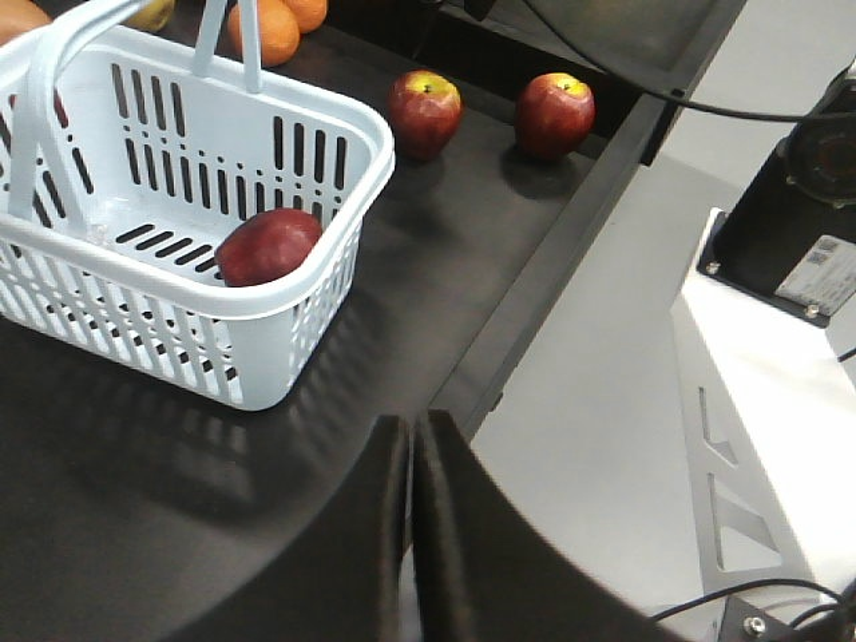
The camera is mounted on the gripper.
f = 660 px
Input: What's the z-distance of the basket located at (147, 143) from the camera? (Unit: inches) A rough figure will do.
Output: 20 inches
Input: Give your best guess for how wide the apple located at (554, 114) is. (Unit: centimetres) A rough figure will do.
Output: 8 centimetres
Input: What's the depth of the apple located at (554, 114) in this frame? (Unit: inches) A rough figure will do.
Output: 25 inches
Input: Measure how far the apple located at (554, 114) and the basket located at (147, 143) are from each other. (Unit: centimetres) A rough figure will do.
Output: 37 centimetres
